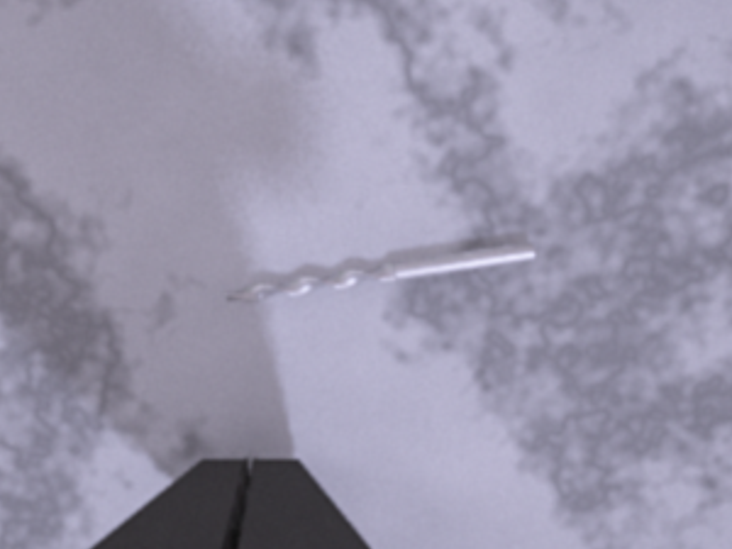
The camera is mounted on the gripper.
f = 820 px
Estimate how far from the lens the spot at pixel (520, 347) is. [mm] 147 mm
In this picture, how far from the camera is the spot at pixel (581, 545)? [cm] 15.4 cm
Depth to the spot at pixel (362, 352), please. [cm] 14.6 cm
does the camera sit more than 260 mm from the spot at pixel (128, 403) no
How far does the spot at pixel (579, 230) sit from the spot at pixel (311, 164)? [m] 0.047 m
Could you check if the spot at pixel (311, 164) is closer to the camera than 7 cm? no
